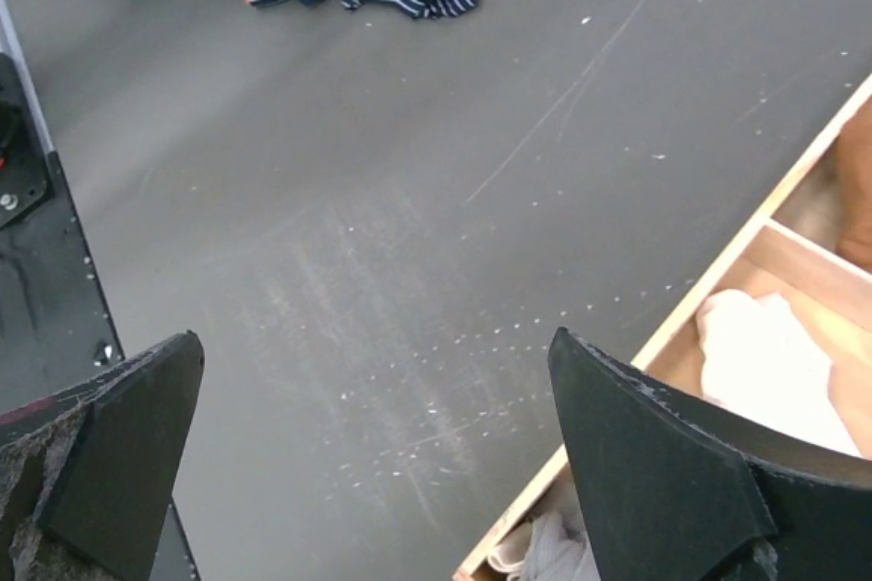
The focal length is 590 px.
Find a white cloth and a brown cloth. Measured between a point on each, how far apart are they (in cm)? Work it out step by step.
White cloth: pixel (767, 372), depth ≈ 26.8 cm
Brown cloth: pixel (853, 149), depth ≈ 26.9 cm
Difference in the image plane ≈ 11.0 cm
Depth difference = 26.9 - 26.8 = 0.1 cm
Total distance = √(difference in the image plane² + depth difference²) = √(11.0² + 0.1²) = 11.0 cm
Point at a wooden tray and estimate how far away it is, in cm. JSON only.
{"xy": [779, 252], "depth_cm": 28.5}
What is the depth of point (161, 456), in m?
0.123
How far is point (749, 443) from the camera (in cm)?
8.2
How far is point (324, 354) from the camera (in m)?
0.379
